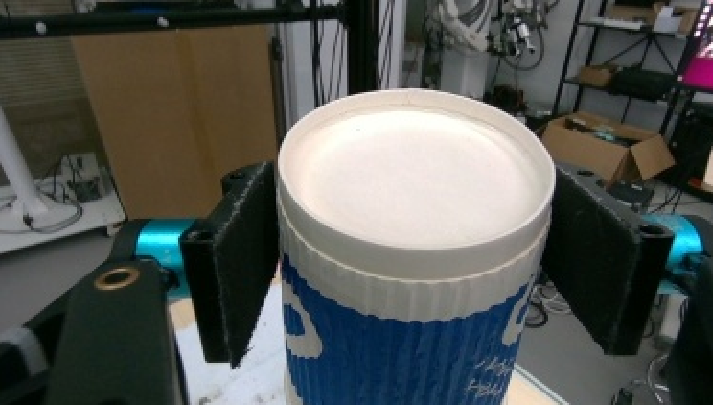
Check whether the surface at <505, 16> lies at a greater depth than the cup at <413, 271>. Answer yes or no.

Yes

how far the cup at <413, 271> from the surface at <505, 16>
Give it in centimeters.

Around 311.0 cm.

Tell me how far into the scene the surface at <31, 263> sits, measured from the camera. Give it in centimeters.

Somewhere near 184.6 cm.

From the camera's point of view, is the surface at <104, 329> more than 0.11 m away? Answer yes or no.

No

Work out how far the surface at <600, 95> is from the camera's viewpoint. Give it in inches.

It's 116.7 in away.

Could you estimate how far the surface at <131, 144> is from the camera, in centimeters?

That's 181.4 cm.

